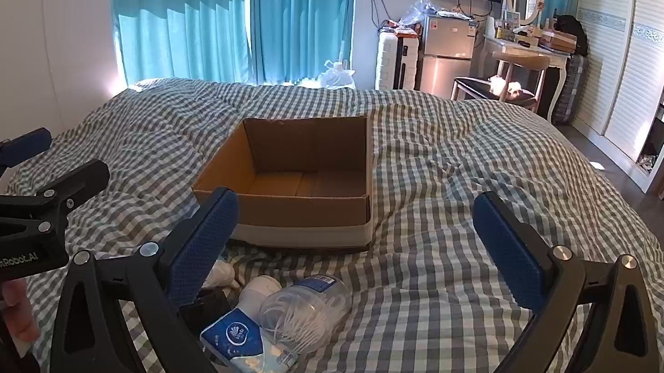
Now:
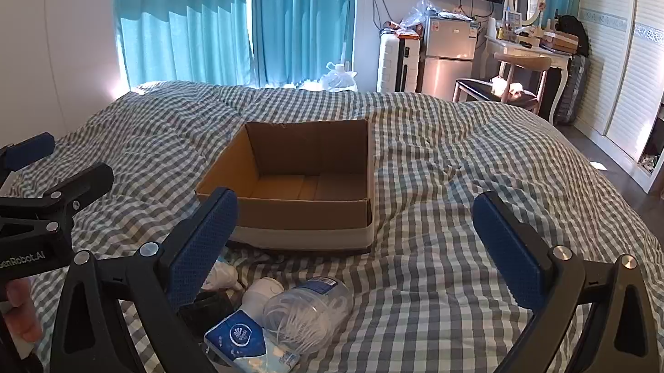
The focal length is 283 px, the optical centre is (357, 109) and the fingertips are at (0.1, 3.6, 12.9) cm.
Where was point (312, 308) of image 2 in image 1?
[309, 307]
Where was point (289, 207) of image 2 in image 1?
[286, 204]
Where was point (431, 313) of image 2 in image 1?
[431, 311]
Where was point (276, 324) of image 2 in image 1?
[273, 323]
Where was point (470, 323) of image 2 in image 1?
[471, 322]
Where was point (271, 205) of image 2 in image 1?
[269, 202]
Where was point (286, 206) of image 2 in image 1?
[284, 203]
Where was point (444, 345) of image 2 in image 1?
[445, 344]
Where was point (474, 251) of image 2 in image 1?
[474, 249]
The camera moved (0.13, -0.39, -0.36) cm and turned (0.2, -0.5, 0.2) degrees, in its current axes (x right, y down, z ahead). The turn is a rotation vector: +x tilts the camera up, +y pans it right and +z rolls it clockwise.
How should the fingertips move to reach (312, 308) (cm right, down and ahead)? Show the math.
In image 1: (309, 307)
Lens distortion: too large to triangulate
Depth ≈ 21.6 cm
Right of the camera ≈ -4.2 cm
Down from the camera ≈ 18.8 cm
Offset = (right, down, depth) − fingertips = (-4.2, 18.8, 21.6) − (0.1, 3.6, 12.9) = (-4.3, 15.2, 8.7) cm
Is that point where the fingertips would close? no
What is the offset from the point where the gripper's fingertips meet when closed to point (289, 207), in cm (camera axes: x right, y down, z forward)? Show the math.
In image 1: (286, 204)
Lens distortion: small
Corrected for the turn = (286, 204) rotated by (-0.2, 0.5, -0.2) degrees = (289, 205)
Disparity in y = 205 − 207 = -2 px, too small to triangulate
Depth ≈ 30.2 cm
Right of the camera ≈ -7.7 cm
Down from the camera ≈ 11.2 cm
Offset = (right, down, depth) − fingertips = (-7.7, 11.2, 30.2) − (0.1, 3.6, 12.9) = (-7.8, 7.6, 17.3) cm
Is that point where the fingertips would close? no
